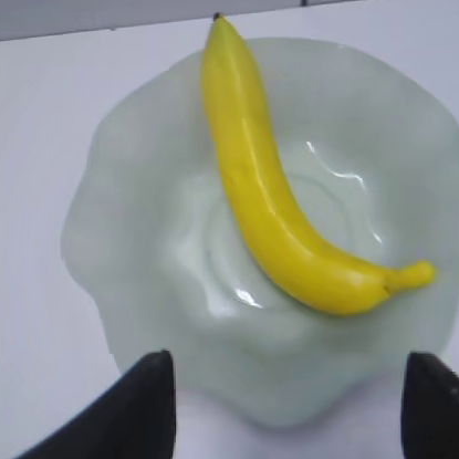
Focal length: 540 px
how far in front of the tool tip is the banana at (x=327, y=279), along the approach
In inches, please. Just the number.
6.1
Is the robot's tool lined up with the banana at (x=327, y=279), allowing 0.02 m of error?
Nope
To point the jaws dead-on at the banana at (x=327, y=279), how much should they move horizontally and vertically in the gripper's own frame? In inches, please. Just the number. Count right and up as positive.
0.9, -1.8
